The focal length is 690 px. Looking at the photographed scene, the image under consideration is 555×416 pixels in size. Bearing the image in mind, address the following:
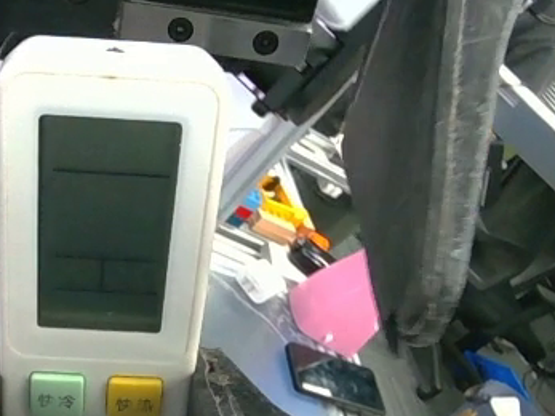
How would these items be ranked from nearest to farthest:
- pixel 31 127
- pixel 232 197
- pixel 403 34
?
pixel 31 127
pixel 403 34
pixel 232 197

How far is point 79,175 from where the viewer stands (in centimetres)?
10.2

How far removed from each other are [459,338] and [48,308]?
361.0 centimetres

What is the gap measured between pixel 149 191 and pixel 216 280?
2.805 ft

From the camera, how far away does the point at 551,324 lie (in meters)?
3.962

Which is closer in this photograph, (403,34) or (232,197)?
(403,34)

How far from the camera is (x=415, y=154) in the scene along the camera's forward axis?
0.110 metres

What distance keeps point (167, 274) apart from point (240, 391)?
22 mm

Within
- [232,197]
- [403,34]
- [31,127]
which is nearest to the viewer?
[31,127]

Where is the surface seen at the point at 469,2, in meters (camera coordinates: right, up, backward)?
(0.026, 0.029, -0.110)

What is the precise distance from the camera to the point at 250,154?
2.858 feet

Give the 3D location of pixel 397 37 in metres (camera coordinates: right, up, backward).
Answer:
(0.019, 0.028, -0.127)

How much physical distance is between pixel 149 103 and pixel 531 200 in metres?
3.186

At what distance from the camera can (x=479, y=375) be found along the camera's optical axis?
3.310m

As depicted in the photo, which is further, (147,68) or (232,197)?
(232,197)

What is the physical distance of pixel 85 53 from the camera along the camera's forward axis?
97 millimetres

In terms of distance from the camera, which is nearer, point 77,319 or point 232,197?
point 77,319

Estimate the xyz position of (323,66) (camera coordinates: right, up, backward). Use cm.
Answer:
(2.8, 9.7, -50.9)

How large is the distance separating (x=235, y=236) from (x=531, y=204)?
2.297 meters

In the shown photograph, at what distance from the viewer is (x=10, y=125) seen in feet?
0.317

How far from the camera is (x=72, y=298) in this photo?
0.362 ft

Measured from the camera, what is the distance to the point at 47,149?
0.326 ft

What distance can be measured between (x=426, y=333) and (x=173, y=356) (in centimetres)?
4.3
